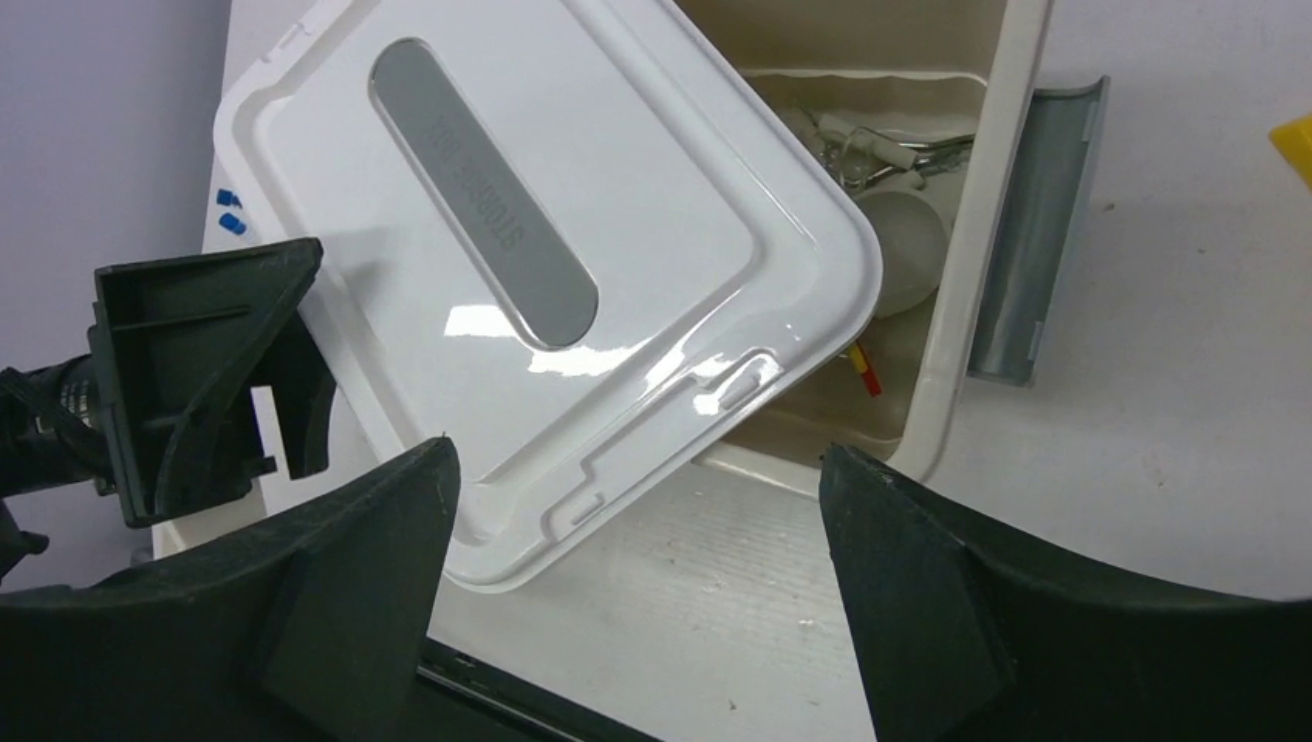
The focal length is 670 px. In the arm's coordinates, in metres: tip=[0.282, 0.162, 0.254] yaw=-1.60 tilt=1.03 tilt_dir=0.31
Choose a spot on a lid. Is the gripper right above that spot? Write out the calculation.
Lid: at (599, 271)
Where the gripper would land: (865, 432)
Error right in the picture ≈ -0.065 m
Error up in the picture ≈ 0.063 m
Picture right, in the arm's axes = (cos(yaw), sin(yaw)) = (cos(-1.60), sin(-1.60)) = (-0.029, -1.000)
Picture up, in the arm's axes = (-sin(yaw), cos(yaw)) = (1.000, -0.029)
Move = error right · picture right + error up · picture up = -0.065 · (-0.029, -1.000) + 0.063 · (1.000, -0.029) = (0.065, 0.063) m
Goal = tip + move = (0.282, 0.162) + (0.065, 0.063) = (0.347, 0.225) m
Distance to move = √(0.065² + 0.063²) = 0.091 m
Lined up (within 0.02 m)? 0.091 ≥ 0.02, so no
